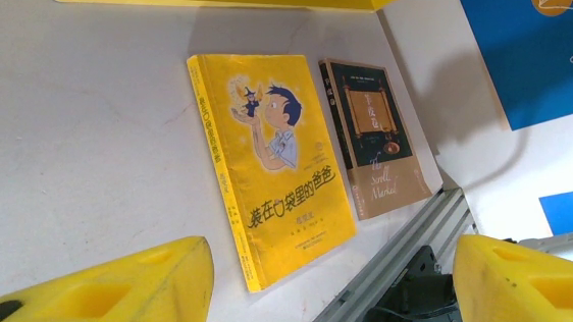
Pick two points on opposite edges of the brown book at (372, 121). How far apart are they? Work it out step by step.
Real span ≈ 20.4 cm
Opposite edges: (358, 65), (395, 208)
Span in the image = √((395 − 358)² + (208 − 65)²) = 148 px
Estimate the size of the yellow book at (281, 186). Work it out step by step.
Real span ≈ 20.5 cm
Opposite edges: (246, 56), (303, 264)
Span in the image = √((303 − 246)² + (264 − 56)²) = 216 px
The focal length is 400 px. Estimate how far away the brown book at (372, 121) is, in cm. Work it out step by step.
Distance from the camera = focal length × real span / span in the image = 400 × 20.4 / 148 = 55.1 cm
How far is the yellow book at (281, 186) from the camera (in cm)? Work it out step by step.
Distance from the camera = focal length × real span / span in the image = 400 × 20.5 / 216 = 38.0 cm
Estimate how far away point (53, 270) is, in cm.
23.6
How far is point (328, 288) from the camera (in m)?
0.407
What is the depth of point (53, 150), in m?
0.257
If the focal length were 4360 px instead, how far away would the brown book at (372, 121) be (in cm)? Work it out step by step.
Distance from the camera = focal length × real span / span in the image = 4360 × 20.4 / 148 = 601.0 cm
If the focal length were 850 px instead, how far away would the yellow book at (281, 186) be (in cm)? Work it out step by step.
Distance from the camera = focal length × real span / span in the image = 850 × 20.5 / 216 = 80.7 cm
